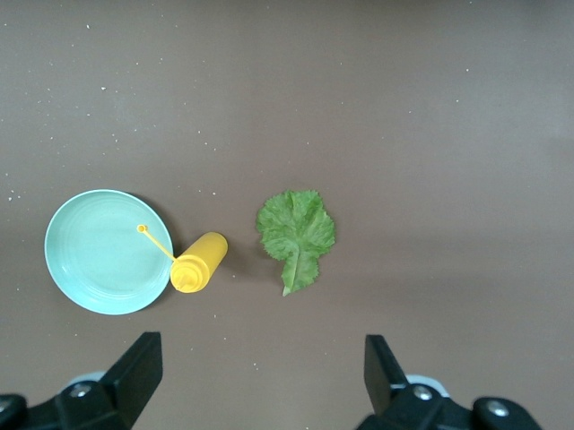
(1) Looking at a see-through print of this image from the printed side, is the leaf located at (296, 233) to the left or right of the bottle located at (200, 262)?
Solution: Right
(2) With the camera's rightward direction counted as positive, is the sideways correction the gripper needs to line up with the bottle located at (200, 262) negative or positive?
Solution: Negative
